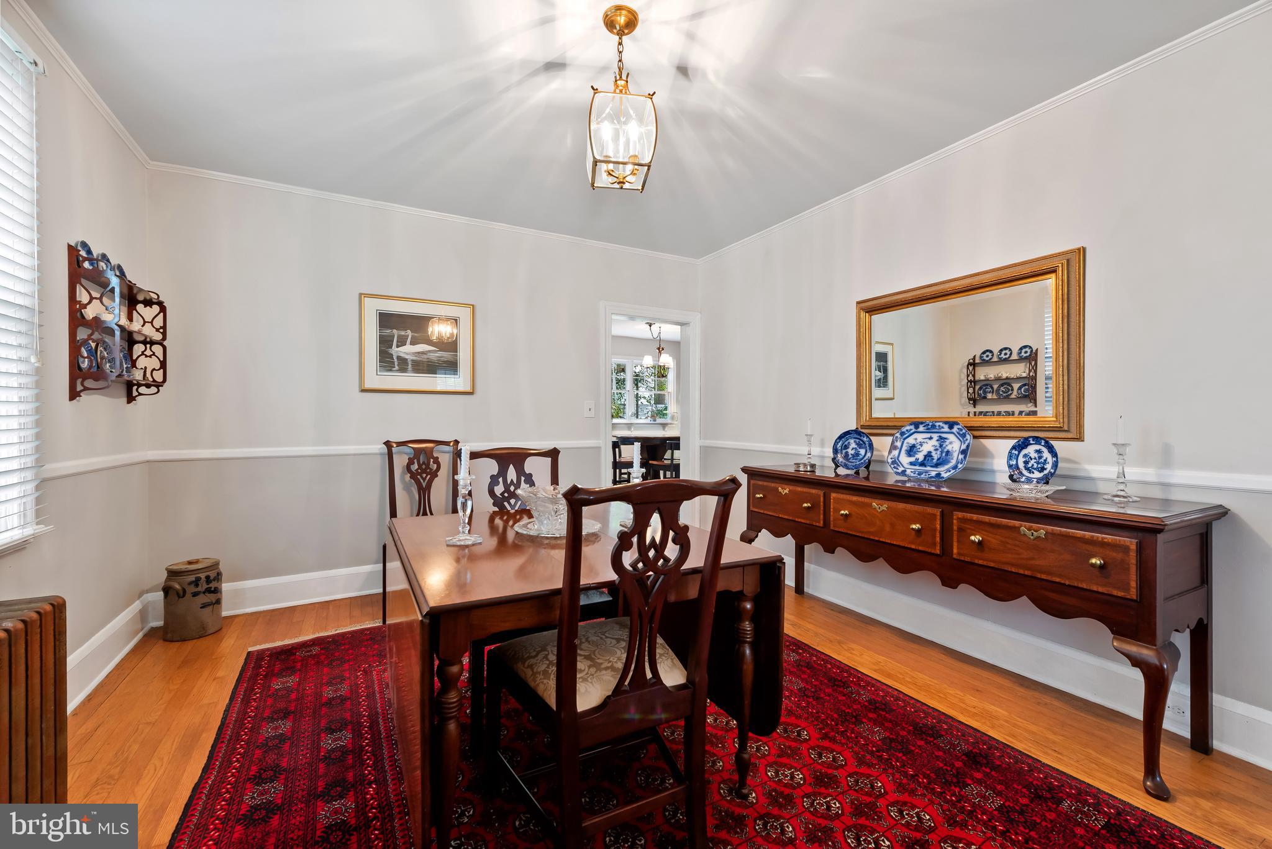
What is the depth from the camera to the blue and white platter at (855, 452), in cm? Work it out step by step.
Opposite edges: (853, 428), (852, 471)
True span across the line of sight ≈ 23.7 cm
Span in pixels = √((853 - 852)² + (471 - 428)²) = 43 px
Focal length ≈ 530 px
Depth = focal length · true span / span in pixels = 530 · 23.7 / 43 = 292.1 cm
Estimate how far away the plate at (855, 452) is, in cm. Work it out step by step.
Opposite edges: (852, 429), (852, 471)
True span across the line of sight ≈ 23.6 cm
Span in pixels = 471 - 429 = 42 px
Depth = focal length · true span / span in pixels = 530 · 23.6 / 42 = 297.8 cm
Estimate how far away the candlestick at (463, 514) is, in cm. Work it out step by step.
Opposite edges: (464, 475), (463, 546)
True span across the line of sight ≈ 23.4 cm
Span in pixels = √((464 - 463)² + (546 - 475)²) = 71 px
Depth = focal length · true span / span in pixels = 530 · 23.4 / 71 = 174.7 cm
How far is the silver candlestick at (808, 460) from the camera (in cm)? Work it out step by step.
Opposite edges: (807, 433), (807, 473)
True span across the line of sight ≈ 24.0 cm
Span in pixels = 473 - 433 = 40 px
Depth = focal length · true span / span in pixels = 530 · 24.0 / 40 = 318.0 cm
